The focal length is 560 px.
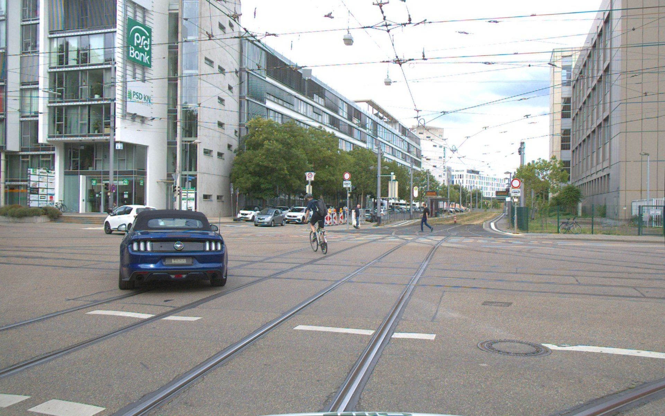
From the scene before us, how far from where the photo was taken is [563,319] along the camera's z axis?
25.9 feet

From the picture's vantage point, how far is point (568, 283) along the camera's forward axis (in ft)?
38.4

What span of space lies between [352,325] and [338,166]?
66959 millimetres

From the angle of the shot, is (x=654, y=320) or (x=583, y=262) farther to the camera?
(x=583, y=262)

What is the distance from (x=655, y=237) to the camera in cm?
2977

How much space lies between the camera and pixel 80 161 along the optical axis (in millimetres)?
55717

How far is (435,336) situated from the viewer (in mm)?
6612

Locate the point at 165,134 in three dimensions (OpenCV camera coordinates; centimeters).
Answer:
(-1781, -685, 5755)

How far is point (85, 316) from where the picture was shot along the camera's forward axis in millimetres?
7714

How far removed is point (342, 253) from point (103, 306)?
10800mm

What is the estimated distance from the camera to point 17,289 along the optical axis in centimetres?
997

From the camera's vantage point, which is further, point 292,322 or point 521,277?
point 521,277

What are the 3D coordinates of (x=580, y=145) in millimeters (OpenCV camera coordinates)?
(33227, -7775, 76578)

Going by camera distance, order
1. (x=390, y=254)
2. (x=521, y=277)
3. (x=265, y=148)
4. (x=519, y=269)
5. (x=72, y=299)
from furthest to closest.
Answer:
(x=265, y=148) → (x=390, y=254) → (x=519, y=269) → (x=521, y=277) → (x=72, y=299)

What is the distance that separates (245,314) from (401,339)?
251 cm

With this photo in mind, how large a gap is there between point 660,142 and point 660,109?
8.69ft

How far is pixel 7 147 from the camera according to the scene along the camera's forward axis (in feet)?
185

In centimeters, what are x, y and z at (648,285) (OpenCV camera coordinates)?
(637, 158, 1147)

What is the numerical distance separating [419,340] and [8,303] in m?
6.34

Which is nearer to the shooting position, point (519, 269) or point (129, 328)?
point (129, 328)

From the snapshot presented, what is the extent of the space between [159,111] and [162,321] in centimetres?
5279

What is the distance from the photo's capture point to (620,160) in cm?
4704

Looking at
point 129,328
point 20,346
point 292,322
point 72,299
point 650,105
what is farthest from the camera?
point 650,105
